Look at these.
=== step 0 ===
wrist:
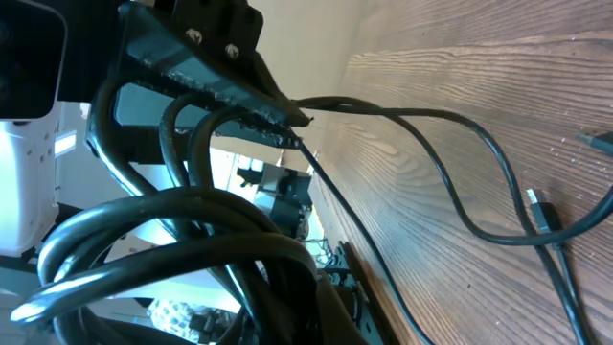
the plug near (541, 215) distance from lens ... 24.5 centimeters
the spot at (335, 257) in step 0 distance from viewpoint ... 57.5 centimeters
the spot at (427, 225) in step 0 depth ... 38.3 centimeters
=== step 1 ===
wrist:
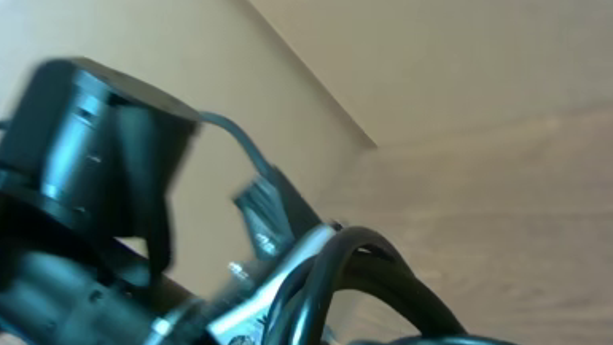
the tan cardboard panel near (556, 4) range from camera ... 53.4 centimeters
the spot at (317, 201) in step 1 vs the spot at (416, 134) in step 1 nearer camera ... the spot at (416, 134) in step 1
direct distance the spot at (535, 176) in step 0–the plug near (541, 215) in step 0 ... 3.7 centimeters
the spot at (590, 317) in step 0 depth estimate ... 20.5 centimeters
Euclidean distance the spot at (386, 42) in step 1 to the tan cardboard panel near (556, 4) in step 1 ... 26.8 centimeters
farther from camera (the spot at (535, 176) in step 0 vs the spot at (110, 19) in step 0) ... the spot at (535, 176) in step 0
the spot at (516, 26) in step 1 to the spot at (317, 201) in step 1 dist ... 55.2 centimeters
